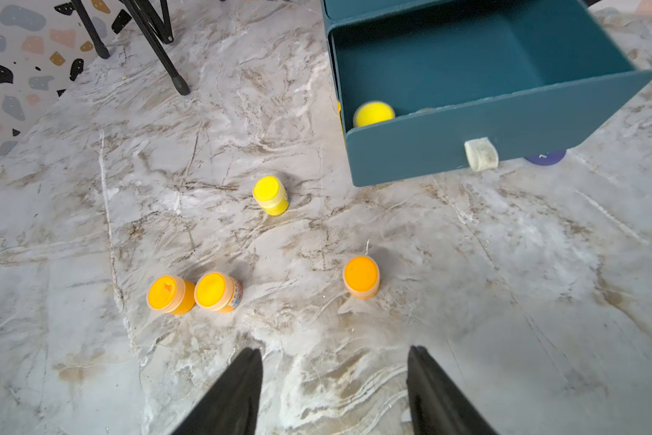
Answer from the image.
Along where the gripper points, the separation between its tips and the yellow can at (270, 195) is 20.1 cm.
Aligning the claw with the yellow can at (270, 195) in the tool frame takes 7.2 cm to the left and 2.8 cm down.
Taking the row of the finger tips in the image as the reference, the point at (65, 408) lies below it.
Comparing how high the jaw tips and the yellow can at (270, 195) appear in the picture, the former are lower.
